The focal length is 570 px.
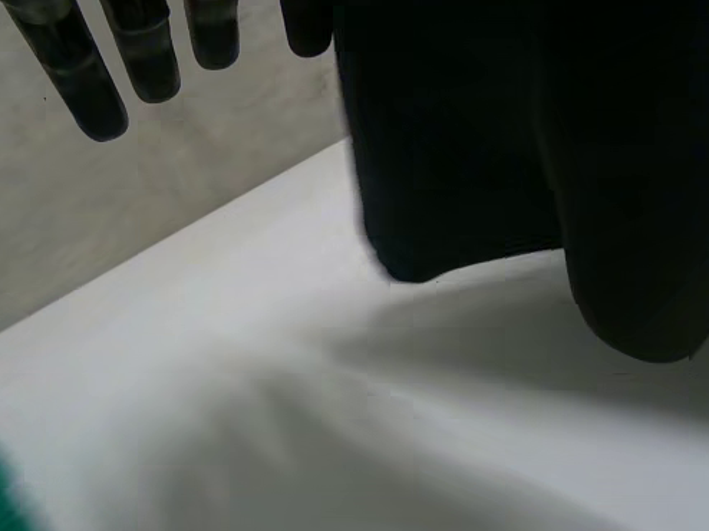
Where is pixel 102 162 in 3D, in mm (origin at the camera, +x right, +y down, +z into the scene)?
(-246, -100, 534)

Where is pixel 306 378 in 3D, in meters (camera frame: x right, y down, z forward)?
(-0.020, 0.047, 0.236)

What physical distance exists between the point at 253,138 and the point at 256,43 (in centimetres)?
10.4

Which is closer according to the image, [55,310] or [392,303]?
[392,303]

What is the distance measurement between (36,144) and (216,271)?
242mm

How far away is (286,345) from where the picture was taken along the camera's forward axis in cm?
26.7

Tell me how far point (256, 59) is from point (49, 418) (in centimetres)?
46.0

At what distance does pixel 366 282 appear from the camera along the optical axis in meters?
0.297

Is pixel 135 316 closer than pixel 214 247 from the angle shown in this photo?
Yes

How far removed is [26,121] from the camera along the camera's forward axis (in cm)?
49.1

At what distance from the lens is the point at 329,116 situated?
0.688m

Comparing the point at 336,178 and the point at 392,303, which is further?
the point at 336,178

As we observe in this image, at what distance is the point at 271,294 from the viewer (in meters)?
0.325

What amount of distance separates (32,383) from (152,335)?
8.5 cm

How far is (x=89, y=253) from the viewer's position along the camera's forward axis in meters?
0.535

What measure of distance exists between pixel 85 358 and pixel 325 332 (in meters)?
0.180

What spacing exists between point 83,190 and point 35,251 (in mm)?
73

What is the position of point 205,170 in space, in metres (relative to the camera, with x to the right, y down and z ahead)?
(-0.161, -0.103, 0.600)

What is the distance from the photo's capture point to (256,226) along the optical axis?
478mm

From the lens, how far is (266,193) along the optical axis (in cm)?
58.8

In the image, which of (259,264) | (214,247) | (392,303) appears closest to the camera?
(392,303)

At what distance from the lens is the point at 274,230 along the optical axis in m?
0.440

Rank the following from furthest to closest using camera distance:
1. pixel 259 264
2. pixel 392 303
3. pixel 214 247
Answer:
pixel 214 247 > pixel 259 264 > pixel 392 303
